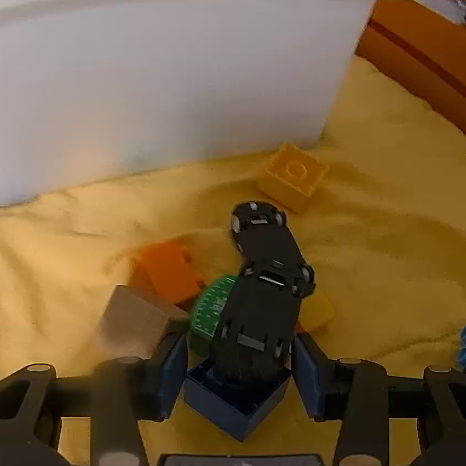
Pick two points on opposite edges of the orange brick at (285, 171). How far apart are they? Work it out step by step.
Physical span: about 3.1 cm
Edges: (269, 162), (314, 189)
Span in the image = sqrt((314 - 269)^2 + (189 - 162)^2) = 52 px
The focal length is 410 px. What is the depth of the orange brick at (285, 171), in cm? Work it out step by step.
Distance = focal length * physical span / span in the image = 410 * 3.1 / 52 = 24.4 cm
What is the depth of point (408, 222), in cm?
24.2
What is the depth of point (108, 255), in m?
0.198
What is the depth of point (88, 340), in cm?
17.2
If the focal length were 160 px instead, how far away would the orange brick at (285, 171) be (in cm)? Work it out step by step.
Distance = focal length * physical span / span in the image = 160 * 3.1 / 52 = 9.5 cm
